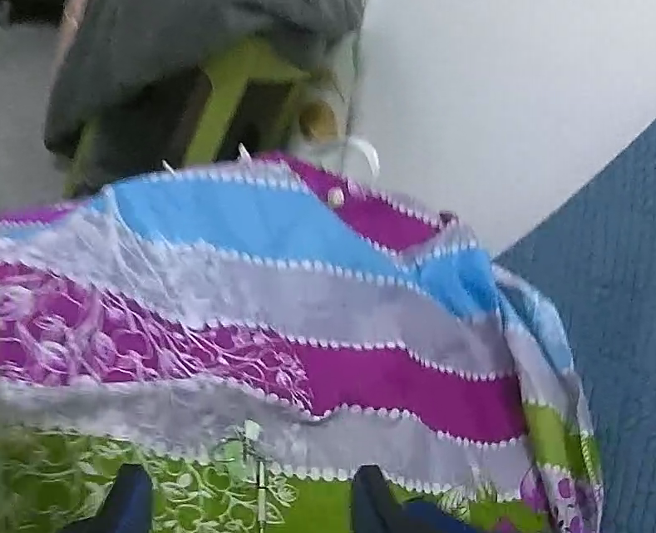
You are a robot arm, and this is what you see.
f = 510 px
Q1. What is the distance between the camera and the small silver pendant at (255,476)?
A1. 25.9 cm

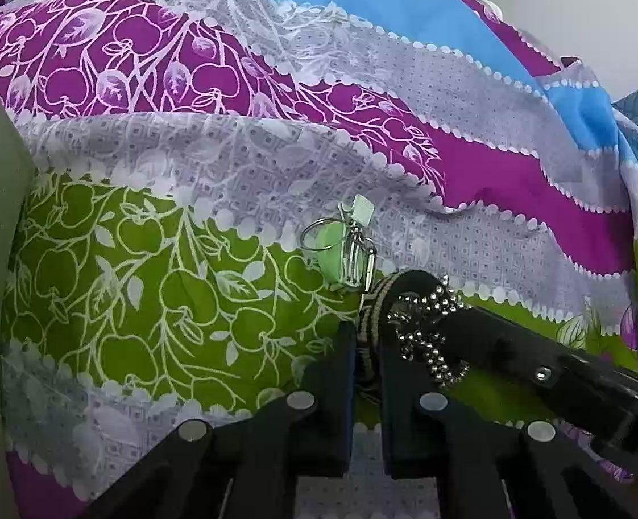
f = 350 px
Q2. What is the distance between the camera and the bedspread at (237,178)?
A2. 11.7 cm

